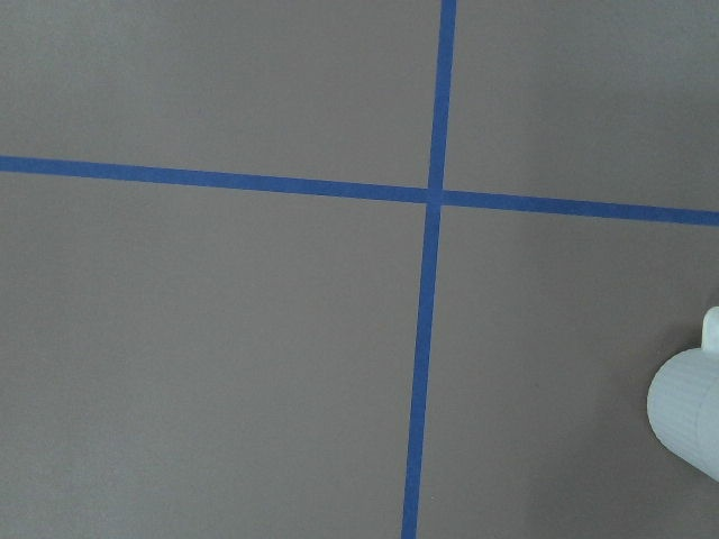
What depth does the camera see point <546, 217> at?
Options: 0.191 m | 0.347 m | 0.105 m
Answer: 0.347 m
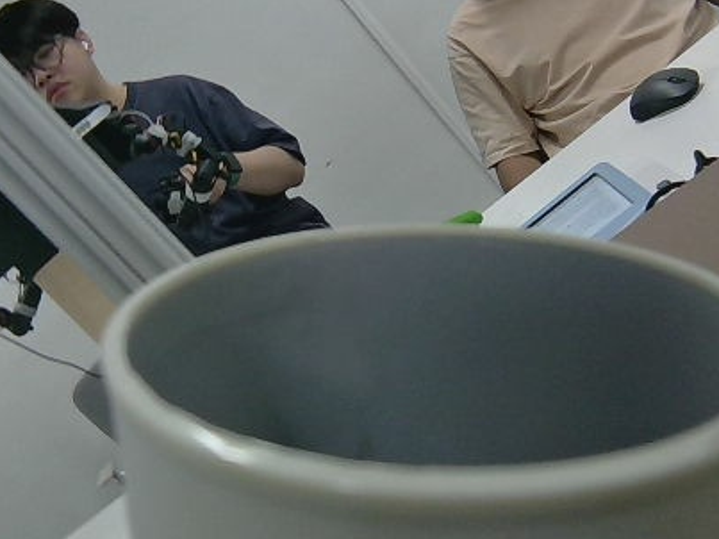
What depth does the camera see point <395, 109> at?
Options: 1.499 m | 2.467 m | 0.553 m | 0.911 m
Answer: 2.467 m
